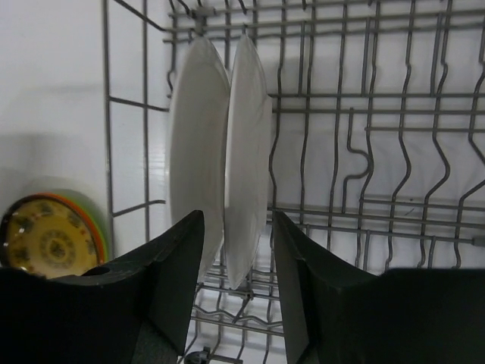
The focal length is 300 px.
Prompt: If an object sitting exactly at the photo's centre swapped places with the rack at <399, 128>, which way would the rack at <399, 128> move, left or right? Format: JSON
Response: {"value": "left"}

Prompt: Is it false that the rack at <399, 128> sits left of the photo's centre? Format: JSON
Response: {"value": "yes"}

